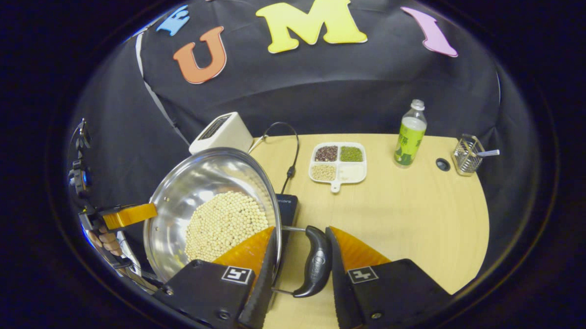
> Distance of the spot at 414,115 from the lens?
266 mm
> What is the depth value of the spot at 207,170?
240 mm
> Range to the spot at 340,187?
398 mm
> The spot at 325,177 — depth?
423 mm
